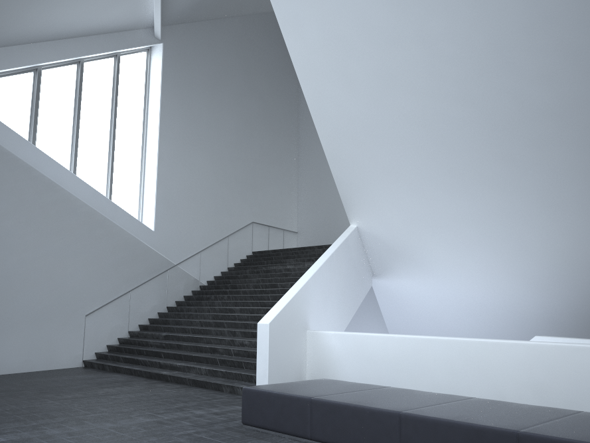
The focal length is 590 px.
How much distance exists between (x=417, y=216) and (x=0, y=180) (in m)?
9.46

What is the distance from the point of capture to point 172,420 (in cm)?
799

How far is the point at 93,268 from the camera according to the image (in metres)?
15.2

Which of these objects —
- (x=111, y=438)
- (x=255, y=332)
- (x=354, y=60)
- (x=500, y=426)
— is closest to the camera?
(x=500, y=426)

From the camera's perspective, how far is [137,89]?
17884 mm

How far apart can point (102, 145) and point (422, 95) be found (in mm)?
9716

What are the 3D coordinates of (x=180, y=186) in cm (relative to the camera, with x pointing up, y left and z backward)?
(110, 360, -1840)

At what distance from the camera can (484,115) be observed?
33.2 feet

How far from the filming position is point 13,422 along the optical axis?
7690 millimetres

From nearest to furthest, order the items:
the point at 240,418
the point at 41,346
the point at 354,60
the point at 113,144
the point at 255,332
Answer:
the point at 240,418 → the point at 354,60 → the point at 255,332 → the point at 41,346 → the point at 113,144

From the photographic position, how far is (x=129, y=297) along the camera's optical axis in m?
16.3

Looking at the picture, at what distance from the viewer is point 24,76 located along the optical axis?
14.5 metres

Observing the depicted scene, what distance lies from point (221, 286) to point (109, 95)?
6.54 meters

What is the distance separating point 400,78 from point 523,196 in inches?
125

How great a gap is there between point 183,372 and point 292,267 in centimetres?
592

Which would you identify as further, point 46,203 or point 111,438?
point 46,203

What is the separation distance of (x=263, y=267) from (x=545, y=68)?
39.2ft

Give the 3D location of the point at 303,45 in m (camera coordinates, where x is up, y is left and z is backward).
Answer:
(3.50, -0.17, -11.67)

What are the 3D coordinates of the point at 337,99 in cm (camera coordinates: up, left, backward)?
(253, -88, -1226)

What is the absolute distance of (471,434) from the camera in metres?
5.03

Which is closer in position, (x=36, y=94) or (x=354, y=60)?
(x=354, y=60)

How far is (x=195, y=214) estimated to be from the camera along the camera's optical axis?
19.0m

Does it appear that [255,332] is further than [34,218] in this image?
No
